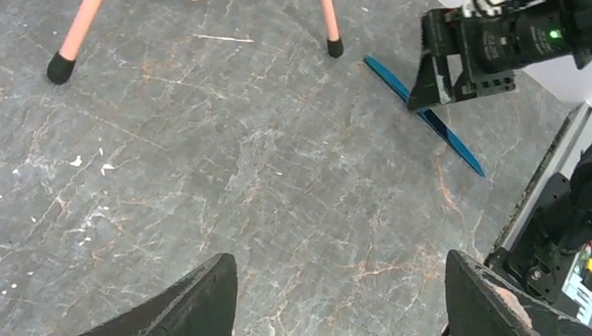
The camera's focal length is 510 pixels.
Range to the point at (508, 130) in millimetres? 678
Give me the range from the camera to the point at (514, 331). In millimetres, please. 82
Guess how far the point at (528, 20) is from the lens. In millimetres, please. 466
